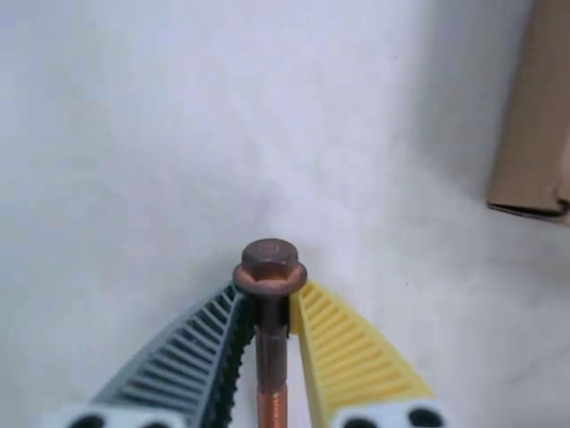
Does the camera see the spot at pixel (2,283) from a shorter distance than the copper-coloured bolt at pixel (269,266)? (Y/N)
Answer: N
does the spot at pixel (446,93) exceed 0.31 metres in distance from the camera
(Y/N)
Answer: N
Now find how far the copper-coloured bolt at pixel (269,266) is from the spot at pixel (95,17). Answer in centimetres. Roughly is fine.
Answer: 11 centimetres
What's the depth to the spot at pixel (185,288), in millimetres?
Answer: 143 millimetres
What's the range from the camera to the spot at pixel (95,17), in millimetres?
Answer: 144 millimetres
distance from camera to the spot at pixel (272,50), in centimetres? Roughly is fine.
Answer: 14 centimetres
